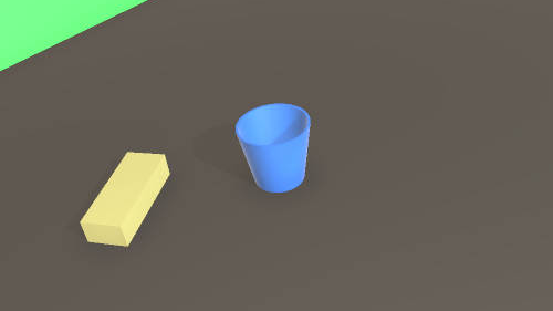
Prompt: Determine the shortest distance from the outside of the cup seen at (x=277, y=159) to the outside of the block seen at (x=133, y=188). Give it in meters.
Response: 0.110 m

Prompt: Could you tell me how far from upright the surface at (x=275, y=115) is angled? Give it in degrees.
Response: 10 deg

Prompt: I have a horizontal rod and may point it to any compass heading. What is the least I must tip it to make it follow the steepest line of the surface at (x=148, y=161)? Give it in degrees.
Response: 0 deg

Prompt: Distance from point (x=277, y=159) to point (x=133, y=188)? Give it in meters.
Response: 0.180 m

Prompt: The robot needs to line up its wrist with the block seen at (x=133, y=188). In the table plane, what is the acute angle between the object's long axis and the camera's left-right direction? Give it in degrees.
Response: 76 deg

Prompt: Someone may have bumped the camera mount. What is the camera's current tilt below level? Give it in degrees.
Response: 36 deg

